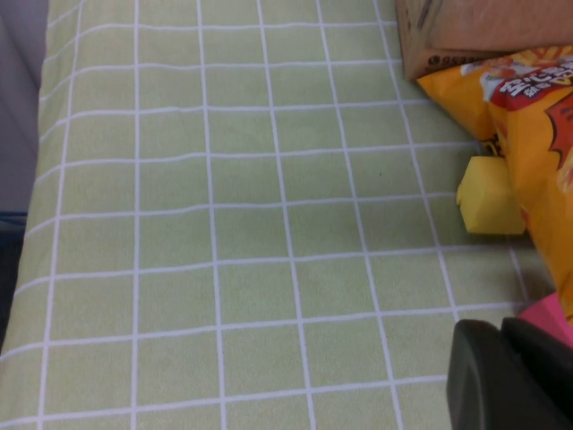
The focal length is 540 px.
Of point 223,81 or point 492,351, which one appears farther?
point 223,81

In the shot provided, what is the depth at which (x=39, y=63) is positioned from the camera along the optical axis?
0.680 meters

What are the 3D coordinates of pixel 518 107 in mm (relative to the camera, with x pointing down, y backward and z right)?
(-63, -301, 130)

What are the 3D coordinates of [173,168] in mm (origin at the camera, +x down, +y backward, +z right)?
(-37, -372, -75)

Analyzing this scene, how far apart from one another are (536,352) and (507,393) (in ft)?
0.056

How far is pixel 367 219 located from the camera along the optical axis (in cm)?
36.5

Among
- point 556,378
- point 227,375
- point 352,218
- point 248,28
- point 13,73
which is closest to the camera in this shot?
point 556,378

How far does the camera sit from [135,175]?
36.8cm

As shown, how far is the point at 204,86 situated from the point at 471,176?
203mm

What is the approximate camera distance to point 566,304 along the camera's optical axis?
24.3cm

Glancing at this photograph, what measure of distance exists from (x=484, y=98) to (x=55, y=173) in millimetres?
283

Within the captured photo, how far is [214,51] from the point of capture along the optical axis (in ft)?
1.395

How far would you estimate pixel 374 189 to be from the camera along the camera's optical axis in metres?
0.376

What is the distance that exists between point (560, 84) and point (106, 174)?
0.927 feet

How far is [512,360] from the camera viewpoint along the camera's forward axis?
0.091 metres

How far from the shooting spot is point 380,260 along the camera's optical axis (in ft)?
1.153

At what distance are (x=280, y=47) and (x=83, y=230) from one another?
0.209 m

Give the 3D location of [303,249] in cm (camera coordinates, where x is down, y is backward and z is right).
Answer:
(1.8, -35.1, 1.4)

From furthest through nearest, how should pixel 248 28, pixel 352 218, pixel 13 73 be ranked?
pixel 13 73 → pixel 248 28 → pixel 352 218

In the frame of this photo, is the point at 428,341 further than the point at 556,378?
Yes

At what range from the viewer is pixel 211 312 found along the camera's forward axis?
1.075ft

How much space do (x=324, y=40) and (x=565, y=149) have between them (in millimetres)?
225
